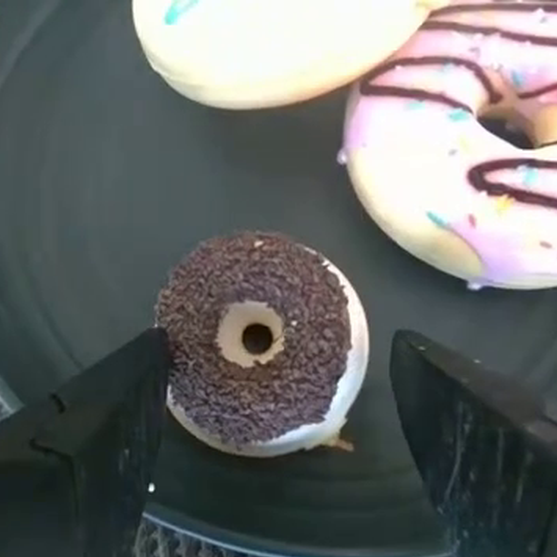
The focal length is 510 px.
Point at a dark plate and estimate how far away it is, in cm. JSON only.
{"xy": [30, 236], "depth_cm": 13.7}
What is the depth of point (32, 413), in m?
0.071
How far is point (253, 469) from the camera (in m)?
0.115
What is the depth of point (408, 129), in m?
0.118
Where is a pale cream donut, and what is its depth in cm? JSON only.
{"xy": [275, 38], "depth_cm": 11.4}
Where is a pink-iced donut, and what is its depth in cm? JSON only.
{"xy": [524, 134], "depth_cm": 13.9}
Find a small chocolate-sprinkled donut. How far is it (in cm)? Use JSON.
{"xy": [262, 361], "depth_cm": 10.4}
